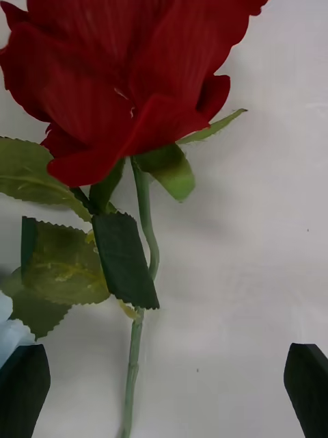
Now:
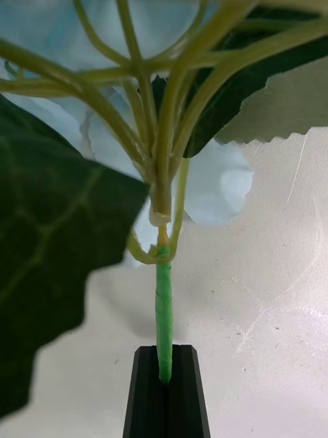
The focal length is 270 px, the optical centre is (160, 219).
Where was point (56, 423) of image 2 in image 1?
out of view
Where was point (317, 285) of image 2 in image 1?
[89, 403]
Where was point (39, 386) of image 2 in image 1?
out of view
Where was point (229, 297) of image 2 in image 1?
[46, 421]
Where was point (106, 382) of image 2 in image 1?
out of view
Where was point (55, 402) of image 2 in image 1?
out of view
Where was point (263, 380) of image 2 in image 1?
out of view
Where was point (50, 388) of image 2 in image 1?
out of view
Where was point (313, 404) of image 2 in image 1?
out of view
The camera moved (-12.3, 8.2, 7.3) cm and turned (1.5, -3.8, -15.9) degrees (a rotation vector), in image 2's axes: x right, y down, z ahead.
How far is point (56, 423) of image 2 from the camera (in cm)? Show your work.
Match in image 1: out of view, so can't triangulate
Depth ~ 12.8 cm
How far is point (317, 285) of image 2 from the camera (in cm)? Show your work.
Match in image 1: (89, 403)
Lens distortion: small
Without the rotation = (89, 403) rotated by (-1.5, 3.8, 15.9) degrees = (58, 385)
Shift in x = 58 - 317 = -259 px
Pixels from centre = 58 - 160 = -102 px
Depth = (focal length * move right - pixels from centre * move ahead) / shift = (270 * (-12.3) - (-102) * 7.3) / (-259) = (-3321 - (-744.6)) / (-259) = -2576.4 / (-259) = 9.9 cm
